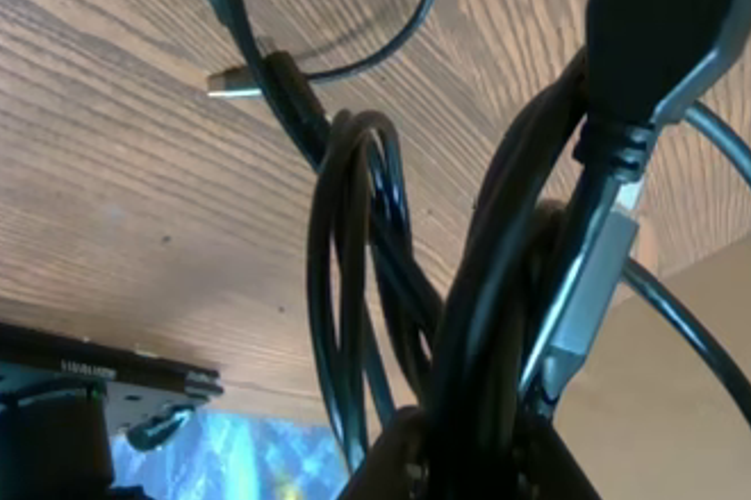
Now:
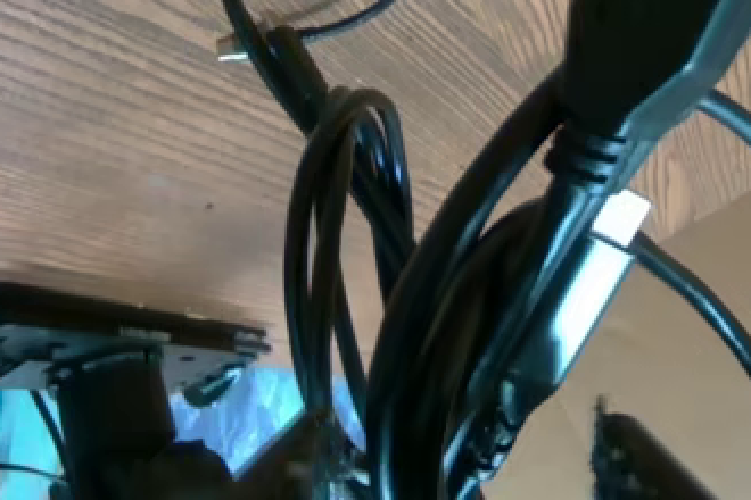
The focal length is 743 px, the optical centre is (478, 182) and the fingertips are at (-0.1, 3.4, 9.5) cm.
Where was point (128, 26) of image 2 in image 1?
[91, 47]
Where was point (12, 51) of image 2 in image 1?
out of view
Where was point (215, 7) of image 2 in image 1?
[183, 34]
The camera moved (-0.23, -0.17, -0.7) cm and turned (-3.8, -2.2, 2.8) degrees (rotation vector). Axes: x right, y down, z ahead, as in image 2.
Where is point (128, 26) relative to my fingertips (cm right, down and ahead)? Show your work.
Match in image 1: (91, 47)
Lens distortion: small
Corrected for the turn = (91, 47) rotated by (3.8, 2.2, -2.8) degrees = (114, 17)
Shift in x = 114 - 128 = -14 px
Pixels from centre = 114 - 478 = -364 px
Depth = (focal length * move right - pixels from centre * move ahead) / shift = (743 * (-0.23) - (-364) * (-0.7)) / (-14) = (-170.89 - 254.8) / (-14) = -425.69 / (-14) = 30.4 cm
Right of the camera = (x - centre x) * depth / focal length = (128 - 478) * 30.4 / 743 = -14.3 cm
Down from the camera = (y - centre y) * depth / focal length = (26 - 182) * 30.4 / 743 = -6.4 cm
From the fingertips = (right, down, depth) - fingertips = (-14.3, -6.4, 30.4) - (-0.1, 3.4, 9.5) = (-14.2, -9.8, 20.9) cm
Between the fingers? no
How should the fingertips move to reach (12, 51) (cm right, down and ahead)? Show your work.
Match in image 1: out of view, so can't triangulate
Depth by eye: about 28.1 cm
Right of the camera: about -17.8 cm
Down from the camera: about -5.1 cm
From the fingertips = (right, down, depth) - fingertips = (-17.8, -5.1, 28.1) - (-0.1, 3.4, 9.5) = (-17.7, -8.5, 18.6) cm
Between the fingers? no
